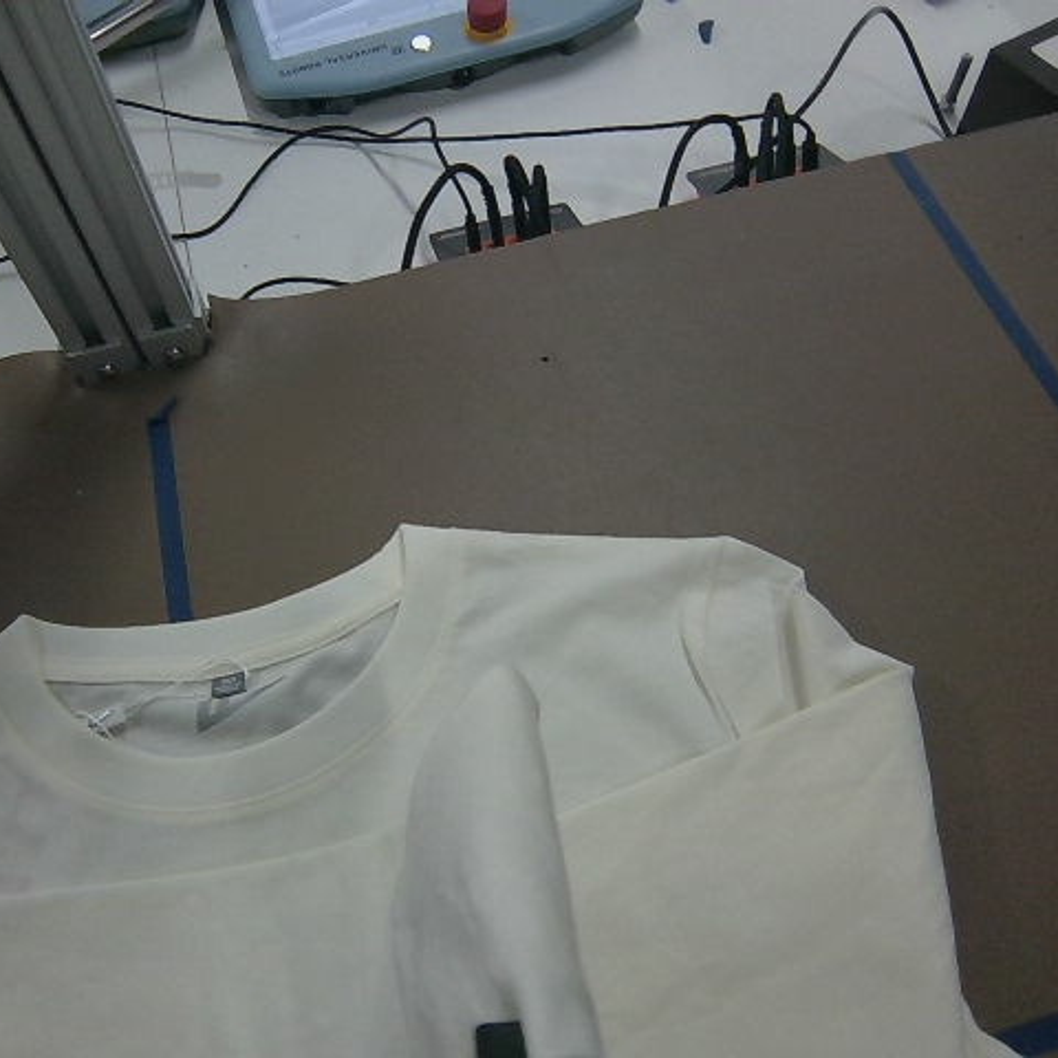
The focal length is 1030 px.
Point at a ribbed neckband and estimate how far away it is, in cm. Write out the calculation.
Position in the image: (411, 574)
Edges: (16, 738), (438, 638)
Span in pixels = √((438 - 16)² + (738 - 638)²) = 434 px
True span ≈ 17.3 cm
Depth = focal length · true span / span in pixels = 1030 · 17.3 / 434 = 41.1 cm
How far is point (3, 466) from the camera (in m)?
0.481
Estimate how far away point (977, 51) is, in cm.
72.4
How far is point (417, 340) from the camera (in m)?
0.501
